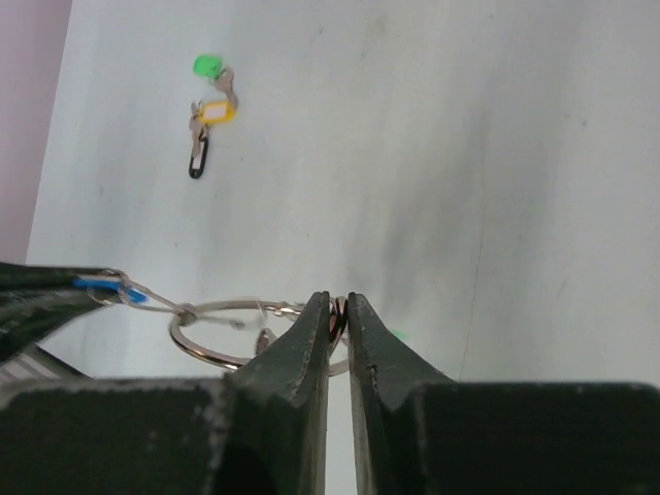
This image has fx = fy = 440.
### Need depth of the spot at pixel [27, 292] from the camera.
around 8.0 inches

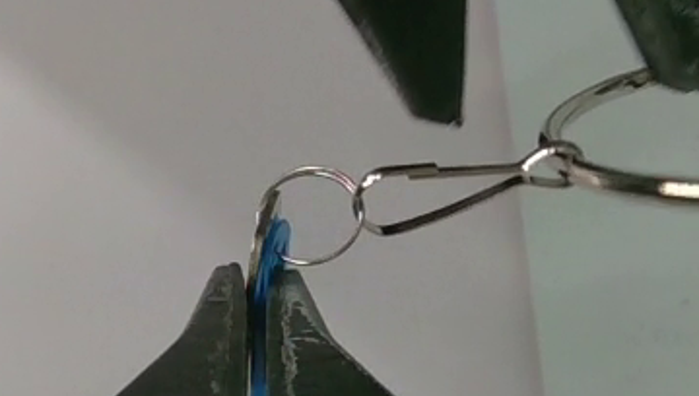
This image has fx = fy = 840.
### Need depth of the spot at pixel [523, 210] from the camera.
around 30.9 inches

